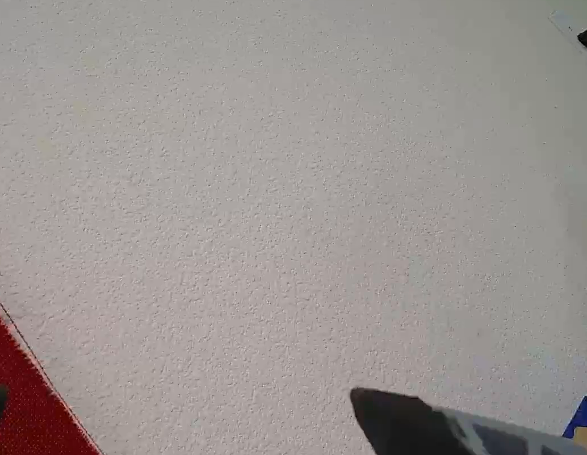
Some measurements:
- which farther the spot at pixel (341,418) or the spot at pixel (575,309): the spot at pixel (575,309)
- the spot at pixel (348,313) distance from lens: 45 centimetres
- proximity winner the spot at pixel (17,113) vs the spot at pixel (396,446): the spot at pixel (396,446)
